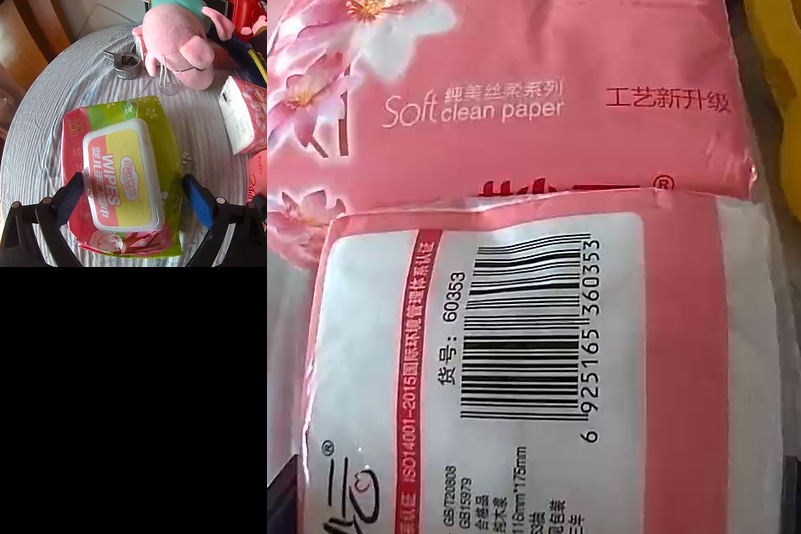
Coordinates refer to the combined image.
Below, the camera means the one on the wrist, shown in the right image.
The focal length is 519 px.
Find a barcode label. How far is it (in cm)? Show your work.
Position in the image: (525, 337)
Edge pixels: (524, 419), (525, 241)
Span in pixels = sqrt((525 - 524)^2 + (419 - 241)^2) = 178 px
Actual span: about 3.1 cm
Distance = focal length * actual span / span in pixels = 519 * 3.1 / 178 = 9.0 cm
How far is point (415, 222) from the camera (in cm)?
9.7
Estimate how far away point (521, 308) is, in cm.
8.8
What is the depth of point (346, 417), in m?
0.087
